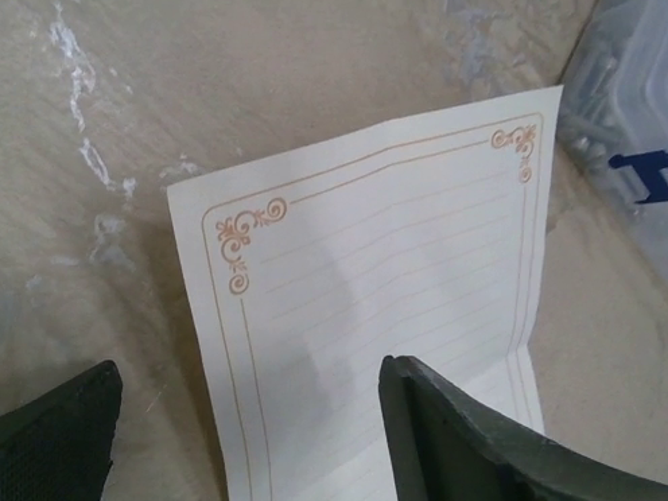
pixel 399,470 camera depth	13.9 centimeters
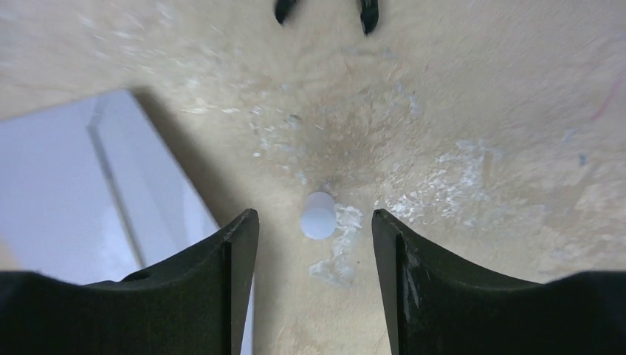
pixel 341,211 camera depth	19.3 centimeters
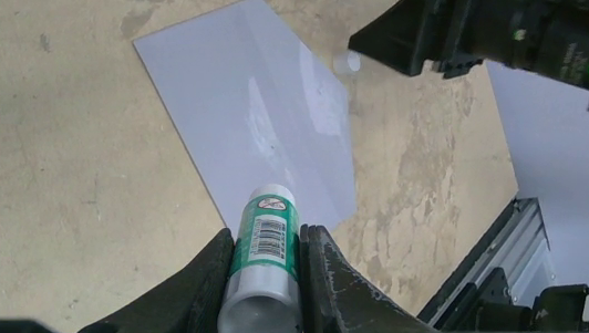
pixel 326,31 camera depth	47.8 centimeters
